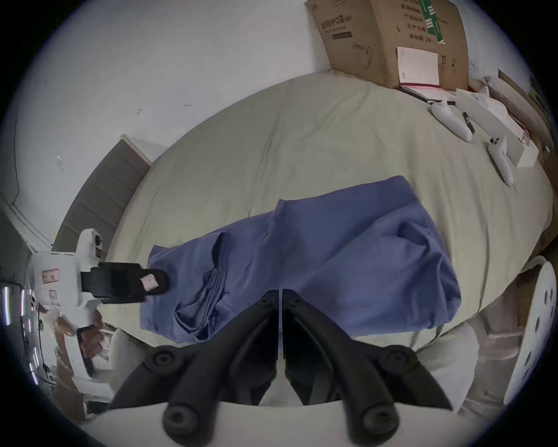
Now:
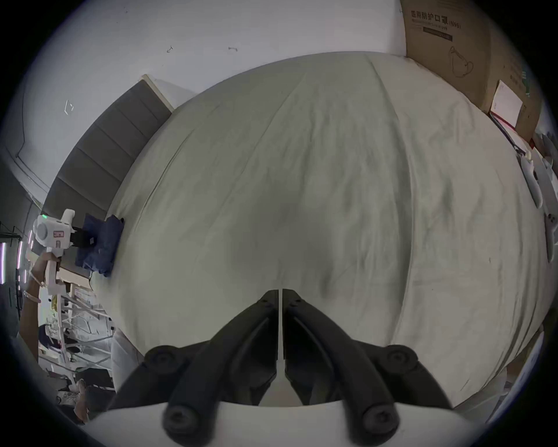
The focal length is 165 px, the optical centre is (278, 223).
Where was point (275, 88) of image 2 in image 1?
[211, 139]
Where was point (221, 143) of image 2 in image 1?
[175, 189]
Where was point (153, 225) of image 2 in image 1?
[139, 248]
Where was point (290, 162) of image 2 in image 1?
[203, 193]
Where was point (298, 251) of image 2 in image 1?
[197, 237]
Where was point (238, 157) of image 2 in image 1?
[182, 197]
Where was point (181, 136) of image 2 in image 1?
[156, 187]
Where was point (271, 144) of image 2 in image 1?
[197, 184]
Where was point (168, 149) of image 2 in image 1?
[148, 198]
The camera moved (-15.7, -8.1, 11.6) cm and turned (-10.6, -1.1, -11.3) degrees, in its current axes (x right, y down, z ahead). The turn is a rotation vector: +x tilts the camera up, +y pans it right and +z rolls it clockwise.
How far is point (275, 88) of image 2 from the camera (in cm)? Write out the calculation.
In image 1: (211, 139)
Lens distortion: too large to triangulate
Estimated depth ≈ 35.8 cm
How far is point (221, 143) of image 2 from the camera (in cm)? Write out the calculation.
In image 1: (175, 189)
Lens distortion: too large to triangulate
Estimated depth ≈ 29.3 cm
